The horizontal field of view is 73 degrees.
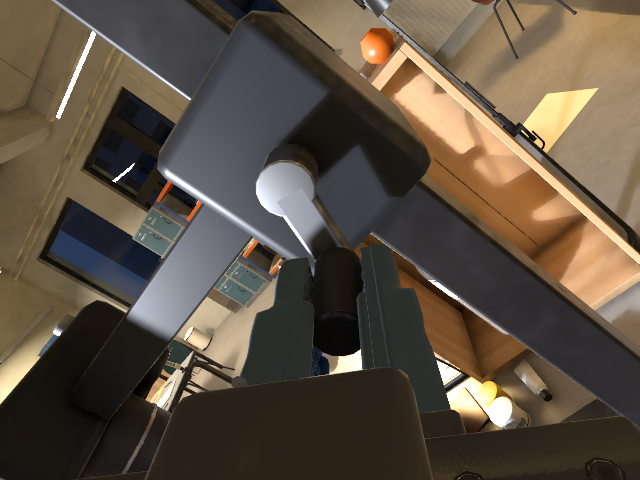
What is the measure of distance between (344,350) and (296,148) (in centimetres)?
7.2

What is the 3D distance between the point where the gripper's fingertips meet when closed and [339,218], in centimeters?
3.0

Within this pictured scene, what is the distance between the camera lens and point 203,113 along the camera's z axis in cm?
15.7

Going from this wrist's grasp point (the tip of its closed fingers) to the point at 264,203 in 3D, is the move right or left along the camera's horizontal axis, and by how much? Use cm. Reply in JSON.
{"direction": "left", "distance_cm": 2.7}

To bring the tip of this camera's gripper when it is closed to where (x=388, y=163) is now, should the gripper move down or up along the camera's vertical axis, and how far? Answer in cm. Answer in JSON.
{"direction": "up", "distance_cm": 4.5}

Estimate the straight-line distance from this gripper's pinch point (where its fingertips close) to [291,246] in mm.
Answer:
34

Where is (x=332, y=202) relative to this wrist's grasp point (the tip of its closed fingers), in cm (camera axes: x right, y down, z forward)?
(-0.3, -3.1, 1.4)

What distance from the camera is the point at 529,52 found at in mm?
3230

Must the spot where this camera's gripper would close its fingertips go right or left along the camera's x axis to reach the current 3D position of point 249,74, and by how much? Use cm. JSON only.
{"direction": "left", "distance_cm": 3.2}

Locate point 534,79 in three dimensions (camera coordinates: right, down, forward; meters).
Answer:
(1.457, -1.090, 2.918)

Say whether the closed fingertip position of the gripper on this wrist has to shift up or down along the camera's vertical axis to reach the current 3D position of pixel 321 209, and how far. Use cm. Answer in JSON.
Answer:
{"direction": "up", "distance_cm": 2.7}

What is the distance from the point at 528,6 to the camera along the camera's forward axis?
379.2 cm

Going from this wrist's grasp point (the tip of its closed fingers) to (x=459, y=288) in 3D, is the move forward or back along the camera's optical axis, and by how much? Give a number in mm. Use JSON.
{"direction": "forward", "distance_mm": 70}

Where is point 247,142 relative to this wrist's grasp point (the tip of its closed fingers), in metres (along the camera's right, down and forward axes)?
(-0.035, -0.053, 0.004)

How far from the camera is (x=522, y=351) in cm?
73.1

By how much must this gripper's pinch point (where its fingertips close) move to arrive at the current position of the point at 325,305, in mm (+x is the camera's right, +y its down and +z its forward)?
(-6, 3, -33)

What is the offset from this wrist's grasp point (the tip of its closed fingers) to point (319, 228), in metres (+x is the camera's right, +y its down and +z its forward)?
(-0.008, -0.020, -0.006)

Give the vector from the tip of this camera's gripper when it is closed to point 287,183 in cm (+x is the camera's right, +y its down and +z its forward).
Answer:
(-1.9, -3.5, -1.3)
